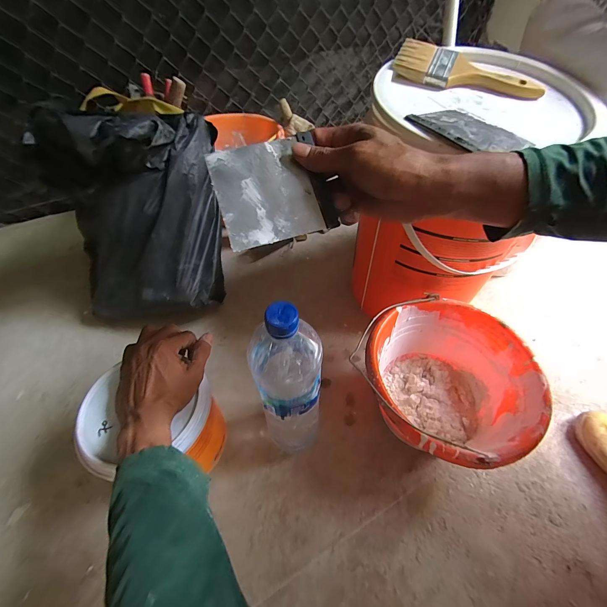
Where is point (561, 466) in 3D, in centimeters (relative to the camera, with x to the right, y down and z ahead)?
(41.6, 26.3, 48.9)

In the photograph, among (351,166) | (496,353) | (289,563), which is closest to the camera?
(351,166)

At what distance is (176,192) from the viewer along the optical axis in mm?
531

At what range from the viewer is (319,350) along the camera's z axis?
0.322 meters

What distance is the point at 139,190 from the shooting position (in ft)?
1.765

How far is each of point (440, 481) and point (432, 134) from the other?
0.495m

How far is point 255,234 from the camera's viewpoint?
28.1 centimetres

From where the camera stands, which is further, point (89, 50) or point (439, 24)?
point (439, 24)

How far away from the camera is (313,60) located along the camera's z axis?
40.63 inches

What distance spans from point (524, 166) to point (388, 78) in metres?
0.294

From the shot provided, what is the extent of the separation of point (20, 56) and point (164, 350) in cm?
89.1

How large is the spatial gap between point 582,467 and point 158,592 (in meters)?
0.624

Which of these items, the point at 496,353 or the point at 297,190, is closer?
the point at 297,190

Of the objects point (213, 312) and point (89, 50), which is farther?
point (89, 50)

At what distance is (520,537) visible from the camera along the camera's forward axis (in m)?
0.434

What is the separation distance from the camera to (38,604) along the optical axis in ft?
1.277

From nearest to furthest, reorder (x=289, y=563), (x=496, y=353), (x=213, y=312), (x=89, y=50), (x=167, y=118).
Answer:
(x=289, y=563), (x=496, y=353), (x=167, y=118), (x=213, y=312), (x=89, y=50)

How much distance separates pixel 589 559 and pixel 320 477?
1.259 ft

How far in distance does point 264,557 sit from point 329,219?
457mm

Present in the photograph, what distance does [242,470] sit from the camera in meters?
0.482

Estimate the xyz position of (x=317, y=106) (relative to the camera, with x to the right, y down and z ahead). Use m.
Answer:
(0.053, -0.743, 1.145)

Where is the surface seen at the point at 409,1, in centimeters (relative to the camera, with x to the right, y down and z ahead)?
(36.0, -102.8, 102.9)

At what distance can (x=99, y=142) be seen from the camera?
1.512 ft
